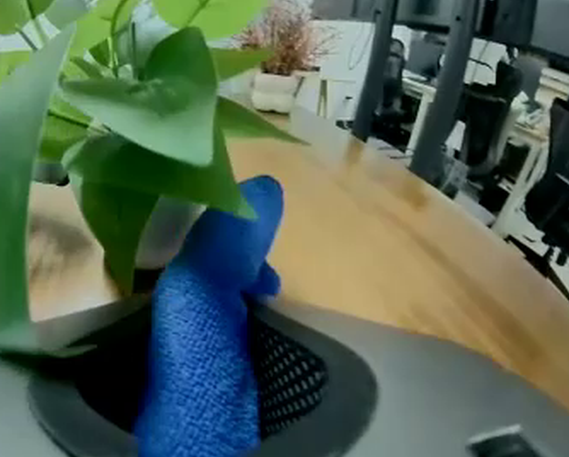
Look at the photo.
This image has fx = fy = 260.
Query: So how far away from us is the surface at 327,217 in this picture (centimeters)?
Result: 26.7 centimeters.
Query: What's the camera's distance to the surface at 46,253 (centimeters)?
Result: 14.7 centimeters.
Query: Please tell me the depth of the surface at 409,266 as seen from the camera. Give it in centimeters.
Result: 23.5 centimeters.
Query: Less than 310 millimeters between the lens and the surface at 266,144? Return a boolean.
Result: False
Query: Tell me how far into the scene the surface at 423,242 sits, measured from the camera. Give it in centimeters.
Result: 26.6 centimeters.
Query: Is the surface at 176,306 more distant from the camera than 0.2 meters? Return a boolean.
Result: False
